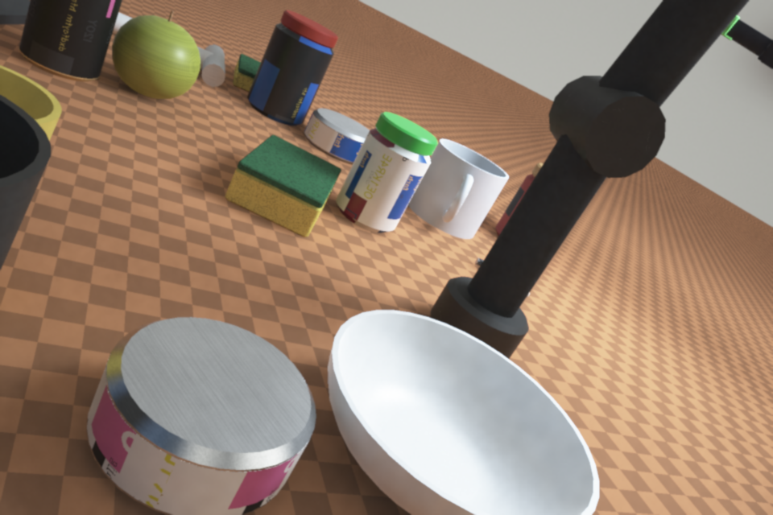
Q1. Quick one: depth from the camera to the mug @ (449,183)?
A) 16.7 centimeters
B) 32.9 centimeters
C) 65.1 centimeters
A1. C

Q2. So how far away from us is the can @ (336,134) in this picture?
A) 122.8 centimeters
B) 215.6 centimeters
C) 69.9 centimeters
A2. C

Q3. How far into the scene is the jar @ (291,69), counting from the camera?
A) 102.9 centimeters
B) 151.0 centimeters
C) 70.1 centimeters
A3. C

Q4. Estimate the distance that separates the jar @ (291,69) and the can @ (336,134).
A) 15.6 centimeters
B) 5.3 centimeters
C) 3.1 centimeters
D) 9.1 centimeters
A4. D

